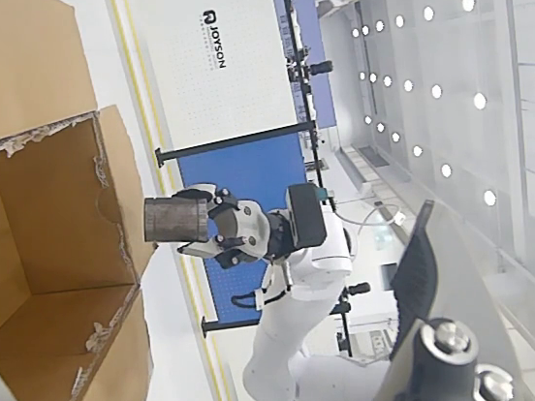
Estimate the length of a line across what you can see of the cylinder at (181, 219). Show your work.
Actual size ≈ 7.0 cm
Endpoints: (143, 219), (207, 219)
Size in the image = 207 - 143 = 64 px
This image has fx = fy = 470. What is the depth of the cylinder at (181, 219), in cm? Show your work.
Distance from the camera = focal length × actual size / size in the image = 470 × 7.0 / 64 = 51.4 cm
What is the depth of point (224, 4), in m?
3.011
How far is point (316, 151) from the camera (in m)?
3.231
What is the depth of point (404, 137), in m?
7.667
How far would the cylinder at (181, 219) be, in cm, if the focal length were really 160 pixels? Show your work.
Distance from the camera = focal length × actual size / size in the image = 160 × 7.0 / 64 = 17.5 cm
